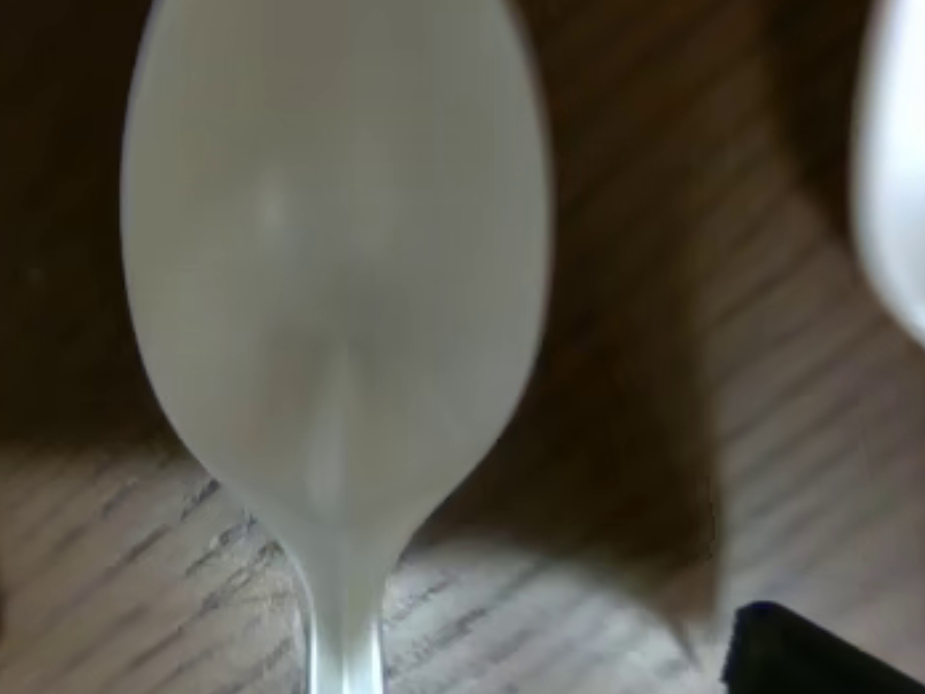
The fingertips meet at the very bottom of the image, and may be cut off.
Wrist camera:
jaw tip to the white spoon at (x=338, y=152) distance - 2in.
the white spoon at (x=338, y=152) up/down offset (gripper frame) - Up by 2in.
